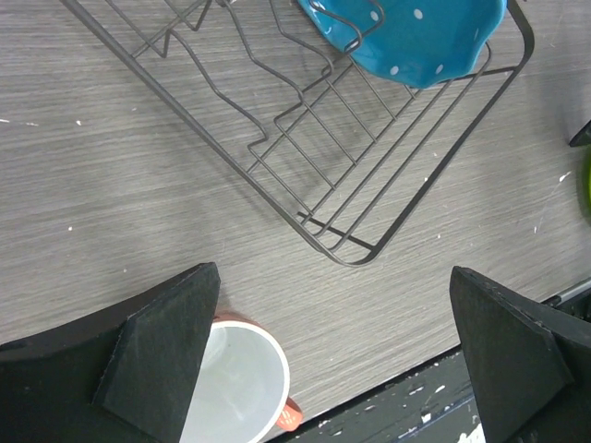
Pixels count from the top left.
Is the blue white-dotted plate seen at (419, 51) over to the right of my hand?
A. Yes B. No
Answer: A
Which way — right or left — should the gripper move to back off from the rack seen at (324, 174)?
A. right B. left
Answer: A
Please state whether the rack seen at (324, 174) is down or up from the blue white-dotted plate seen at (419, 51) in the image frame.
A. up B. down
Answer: B
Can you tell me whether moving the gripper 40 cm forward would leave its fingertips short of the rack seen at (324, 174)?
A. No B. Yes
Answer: A
